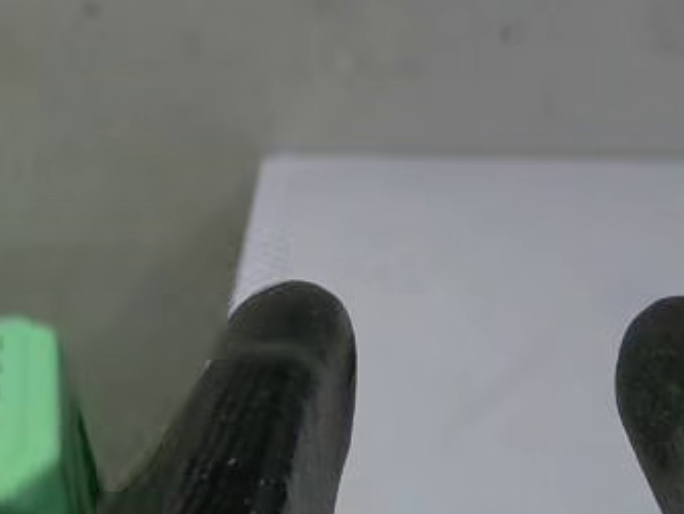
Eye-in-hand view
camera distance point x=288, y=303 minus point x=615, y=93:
-76.3 cm
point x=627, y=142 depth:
87.6 cm
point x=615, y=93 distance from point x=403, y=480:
63.8 cm
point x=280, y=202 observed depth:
74.9 cm
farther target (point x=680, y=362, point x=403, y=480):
point x=403, y=480
